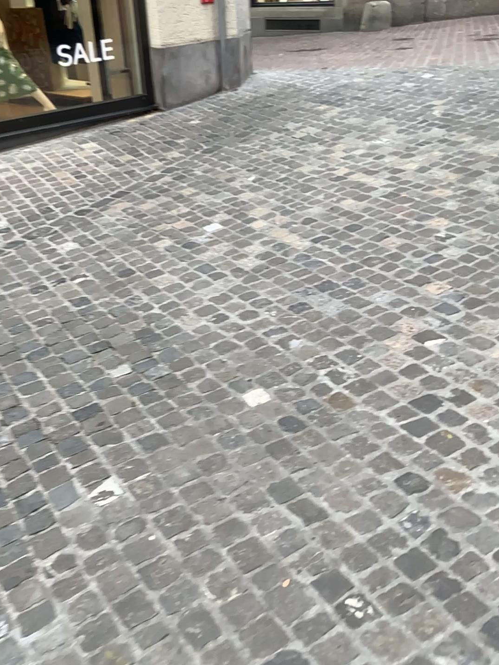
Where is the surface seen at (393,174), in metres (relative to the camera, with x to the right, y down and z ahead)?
(0.88, -0.96, 4.55)

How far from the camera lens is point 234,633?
5.63ft

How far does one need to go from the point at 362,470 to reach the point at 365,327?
2.89 feet

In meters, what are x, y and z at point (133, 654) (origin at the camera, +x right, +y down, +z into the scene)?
(-0.27, 0.75, 1.70)

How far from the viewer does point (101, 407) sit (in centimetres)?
269

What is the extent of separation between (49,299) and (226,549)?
206 cm

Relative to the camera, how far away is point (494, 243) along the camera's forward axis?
3471 mm

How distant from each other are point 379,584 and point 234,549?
397 mm

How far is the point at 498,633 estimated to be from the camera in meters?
1.63

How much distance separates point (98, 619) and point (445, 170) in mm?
3502

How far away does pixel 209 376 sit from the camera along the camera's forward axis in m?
2.78

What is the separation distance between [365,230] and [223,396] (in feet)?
5.19

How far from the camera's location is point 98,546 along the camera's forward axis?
204cm

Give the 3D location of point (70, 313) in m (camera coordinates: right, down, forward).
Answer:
(-0.84, -0.09, 3.47)

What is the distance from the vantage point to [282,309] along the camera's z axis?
3.19 meters

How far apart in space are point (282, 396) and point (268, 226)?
1702 mm

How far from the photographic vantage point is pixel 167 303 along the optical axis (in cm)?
341

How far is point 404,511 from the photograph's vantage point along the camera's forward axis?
6.60 ft
